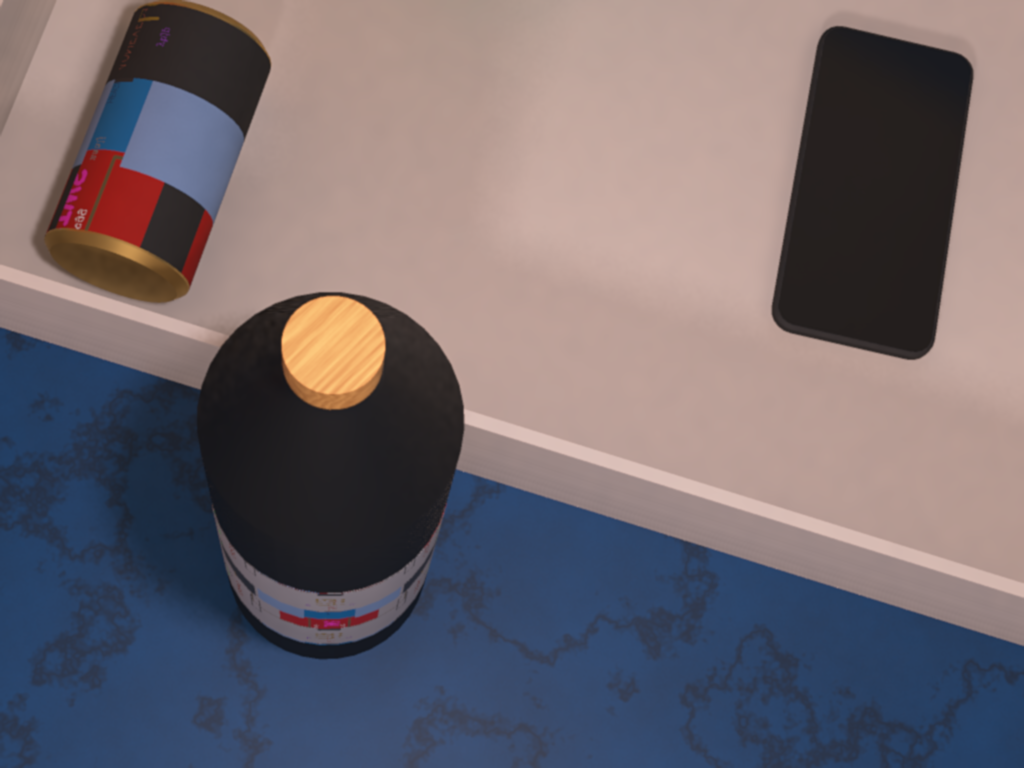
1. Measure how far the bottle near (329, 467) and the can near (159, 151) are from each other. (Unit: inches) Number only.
11.2
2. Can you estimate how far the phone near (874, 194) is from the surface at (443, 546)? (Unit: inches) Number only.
10.5
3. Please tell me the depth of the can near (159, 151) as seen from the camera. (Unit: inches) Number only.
33.2
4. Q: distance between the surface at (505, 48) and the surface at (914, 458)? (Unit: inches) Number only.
10.8
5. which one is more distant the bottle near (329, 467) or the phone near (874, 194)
phone
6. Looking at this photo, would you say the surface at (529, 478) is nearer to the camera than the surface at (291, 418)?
no
